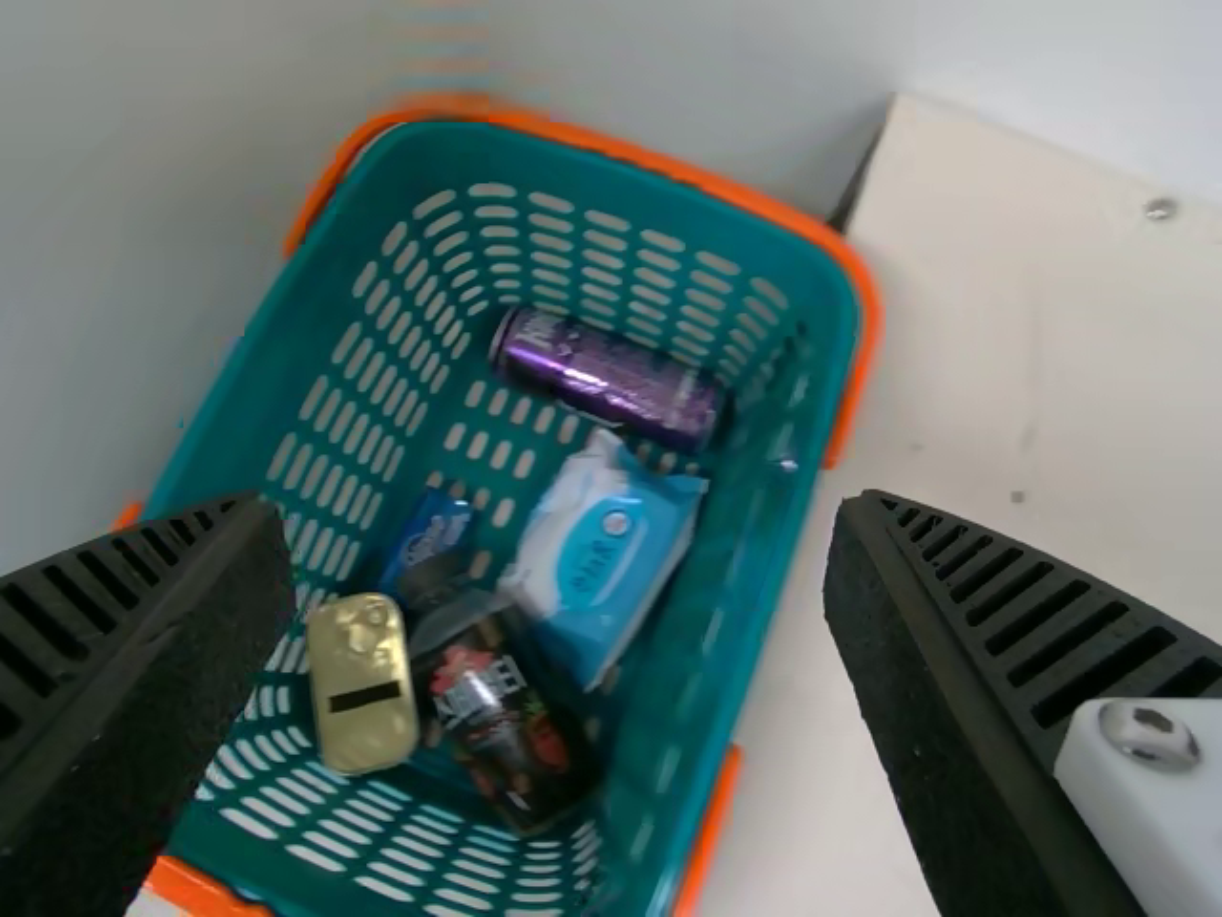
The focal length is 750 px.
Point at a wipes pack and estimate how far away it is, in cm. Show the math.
Location: (608, 530)
Opposite edges: (531, 515), (657, 592)
Apparent size = √((657 - 531)² + (592 - 515)²) = 148 px
Actual size ≈ 9.4 cm
Distance from the camera = focal length · actual size / apparent size = 750 · 9.4 / 148 = 47.6 cm
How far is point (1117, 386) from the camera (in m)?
0.406
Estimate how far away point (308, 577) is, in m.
0.433
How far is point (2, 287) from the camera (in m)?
0.280
